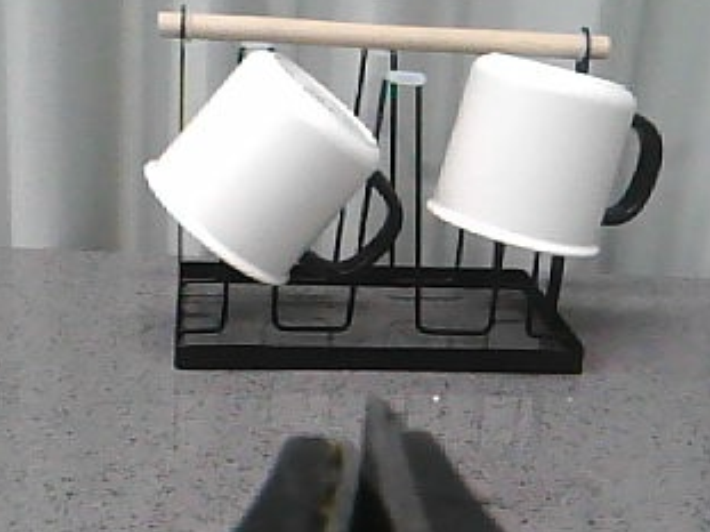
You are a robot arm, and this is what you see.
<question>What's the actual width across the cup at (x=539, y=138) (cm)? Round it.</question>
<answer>About 9 centimetres</answer>
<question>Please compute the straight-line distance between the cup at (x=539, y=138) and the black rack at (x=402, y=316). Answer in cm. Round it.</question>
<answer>About 17 centimetres</answer>
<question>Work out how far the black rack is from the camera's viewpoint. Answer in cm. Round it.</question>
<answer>About 68 centimetres</answer>
